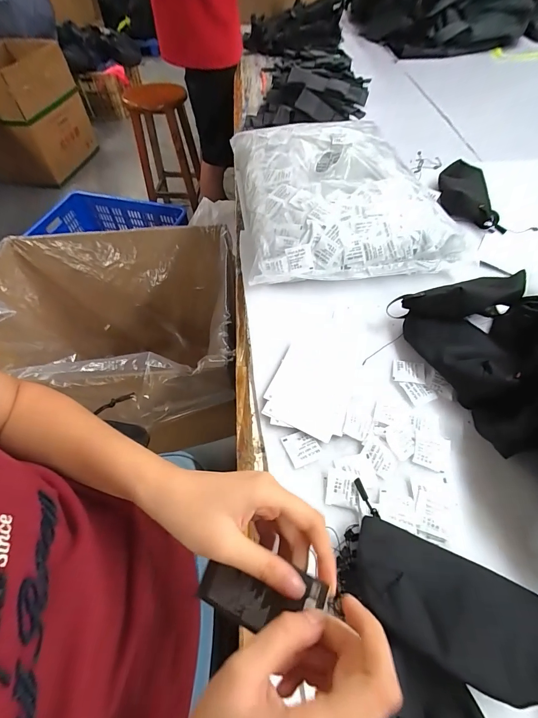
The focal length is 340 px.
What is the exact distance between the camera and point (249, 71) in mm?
1333

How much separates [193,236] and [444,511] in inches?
34.42

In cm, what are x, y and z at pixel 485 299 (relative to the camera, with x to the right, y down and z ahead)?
(29.3, -8.0, 46.0)

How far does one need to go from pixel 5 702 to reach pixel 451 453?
0.434m

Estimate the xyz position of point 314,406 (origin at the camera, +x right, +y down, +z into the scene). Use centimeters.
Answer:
(5.9, 6.2, 44.2)

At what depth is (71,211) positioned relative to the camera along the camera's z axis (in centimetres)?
161.0

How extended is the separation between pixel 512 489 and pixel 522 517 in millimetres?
31

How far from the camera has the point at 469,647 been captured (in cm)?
27.2

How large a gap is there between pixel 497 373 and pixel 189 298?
2.852 ft

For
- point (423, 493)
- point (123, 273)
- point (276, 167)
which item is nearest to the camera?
point (423, 493)

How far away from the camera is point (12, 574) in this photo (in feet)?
0.600

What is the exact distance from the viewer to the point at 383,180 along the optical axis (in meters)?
0.611

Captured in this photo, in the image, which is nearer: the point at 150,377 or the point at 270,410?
the point at 270,410

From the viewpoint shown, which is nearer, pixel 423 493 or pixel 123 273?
pixel 423 493

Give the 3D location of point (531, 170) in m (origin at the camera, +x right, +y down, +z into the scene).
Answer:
(0.824, -0.591, 1.067)

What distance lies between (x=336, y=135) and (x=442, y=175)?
304 mm

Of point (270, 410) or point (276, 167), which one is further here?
point (276, 167)

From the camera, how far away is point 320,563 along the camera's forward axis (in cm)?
22.9

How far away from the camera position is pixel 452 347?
0.465 m

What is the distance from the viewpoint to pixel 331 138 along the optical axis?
689mm

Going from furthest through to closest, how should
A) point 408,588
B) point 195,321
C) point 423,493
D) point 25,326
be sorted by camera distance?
point 195,321 → point 25,326 → point 423,493 → point 408,588

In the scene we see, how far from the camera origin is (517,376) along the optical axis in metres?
0.422

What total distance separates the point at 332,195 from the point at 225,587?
1.912ft
